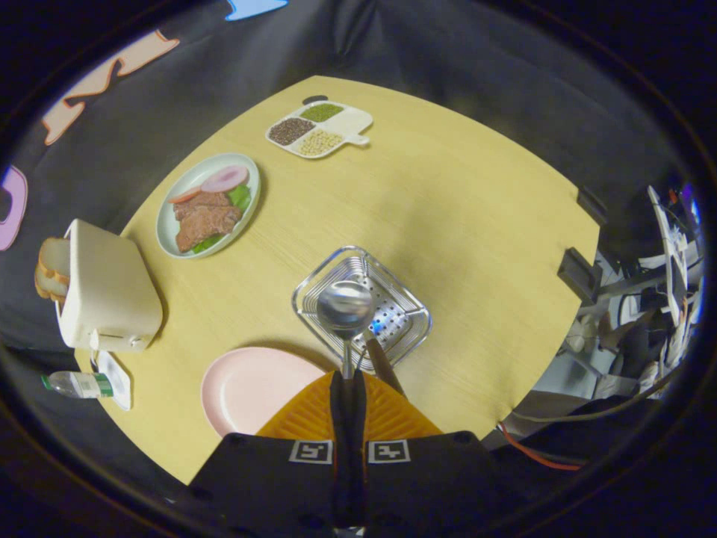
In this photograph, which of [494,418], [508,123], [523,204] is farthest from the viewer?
[508,123]

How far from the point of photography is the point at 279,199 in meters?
0.33

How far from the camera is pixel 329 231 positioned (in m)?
0.31

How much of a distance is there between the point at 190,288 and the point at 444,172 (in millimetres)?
429

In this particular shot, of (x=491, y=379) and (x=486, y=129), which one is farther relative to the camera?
(x=486, y=129)

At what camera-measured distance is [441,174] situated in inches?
13.21

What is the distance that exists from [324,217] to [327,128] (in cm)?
20.4

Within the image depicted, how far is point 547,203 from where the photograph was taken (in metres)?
0.31

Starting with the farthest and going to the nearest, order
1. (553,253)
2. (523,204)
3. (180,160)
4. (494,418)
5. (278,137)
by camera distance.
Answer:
(180,160)
(278,137)
(523,204)
(553,253)
(494,418)

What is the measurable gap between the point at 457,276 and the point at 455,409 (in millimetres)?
193

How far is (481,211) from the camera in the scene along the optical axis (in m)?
0.31

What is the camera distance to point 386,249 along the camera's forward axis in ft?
0.99

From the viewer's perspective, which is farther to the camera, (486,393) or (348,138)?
(348,138)

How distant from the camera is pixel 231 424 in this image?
0.23 meters

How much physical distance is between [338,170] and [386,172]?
0.07 metres

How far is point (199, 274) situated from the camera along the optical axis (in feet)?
0.98

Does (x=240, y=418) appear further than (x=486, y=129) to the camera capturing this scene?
No

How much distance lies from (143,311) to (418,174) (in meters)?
0.45

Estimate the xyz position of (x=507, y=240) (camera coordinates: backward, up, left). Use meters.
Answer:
(-0.298, 0.047, -0.210)

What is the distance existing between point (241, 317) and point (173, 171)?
407mm

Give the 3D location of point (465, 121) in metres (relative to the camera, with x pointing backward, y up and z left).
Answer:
(-0.377, 0.349, -0.221)

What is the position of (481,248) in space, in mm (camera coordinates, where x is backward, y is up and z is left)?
(-297, 33, -163)

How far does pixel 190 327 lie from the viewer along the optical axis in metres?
0.28
